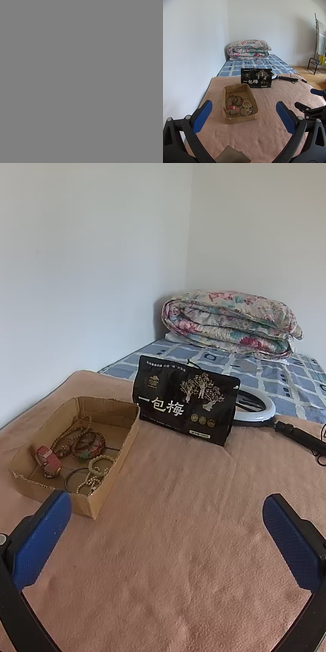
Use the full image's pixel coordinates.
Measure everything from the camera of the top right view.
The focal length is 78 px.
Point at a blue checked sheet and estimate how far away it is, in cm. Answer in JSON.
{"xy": [255, 65], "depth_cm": 104.9}
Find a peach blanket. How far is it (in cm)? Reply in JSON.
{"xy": [255, 131], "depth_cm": 30.1}
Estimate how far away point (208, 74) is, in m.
0.65
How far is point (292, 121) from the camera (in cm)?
6.1
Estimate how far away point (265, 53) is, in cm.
125.7
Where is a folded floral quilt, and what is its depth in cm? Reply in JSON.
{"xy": [249, 49], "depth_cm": 121.4}
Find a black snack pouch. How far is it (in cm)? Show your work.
Position in the image: (256, 77)
Edges: (240, 77), (271, 78)
Apparent size = sqrt((271 - 240)^2 + (78 - 77)^2) = 31 px
Actual size ≈ 23.4 cm
Distance from the camera = focal length * actual size / apparent size = 78 * 23.4 / 31 = 58.9 cm
